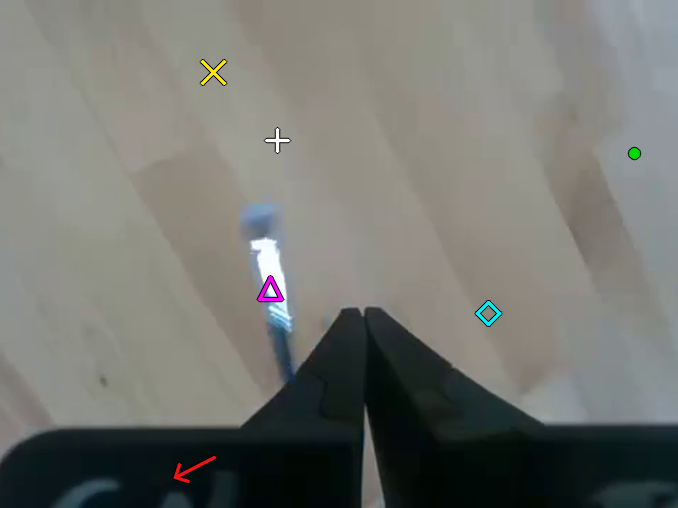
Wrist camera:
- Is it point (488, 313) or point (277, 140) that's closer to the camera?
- Point (277, 140)
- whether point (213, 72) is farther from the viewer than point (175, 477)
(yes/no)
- Yes
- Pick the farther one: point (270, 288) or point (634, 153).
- Point (634, 153)
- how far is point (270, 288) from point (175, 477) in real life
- 219 mm
